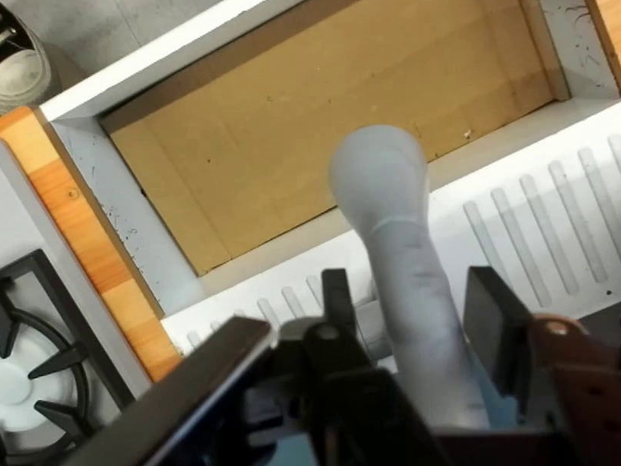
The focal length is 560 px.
Which one is farther, camera-wise: the spot at x=341, y=255 or the spot at x=263, y=408?
Answer: the spot at x=341, y=255
Check the photo: how much farther is the spot at x=48, y=1 than the spot at x=606, y=32? Roughly is fine.
Answer: around 60 cm
Could you estimate how far the spot at x=609, y=240 is from the camera? Roughly is fine.
Answer: around 34 cm
Please determine how far apart the spot at x=609, y=240 and the spot at x=585, y=375 are. Roughly is fine.
Answer: around 28 cm
Distance of the spot at x=263, y=408 relative to the spot at x=204, y=40? Roughly is fine.
Answer: around 31 cm
Where along the depth axis is the spot at x=204, y=40, counting from the camera? Roughly is fine.
Answer: around 37 cm
What's the range from the camera to the spot at x=585, y=375? Roughly is fine.
Answer: around 10 cm
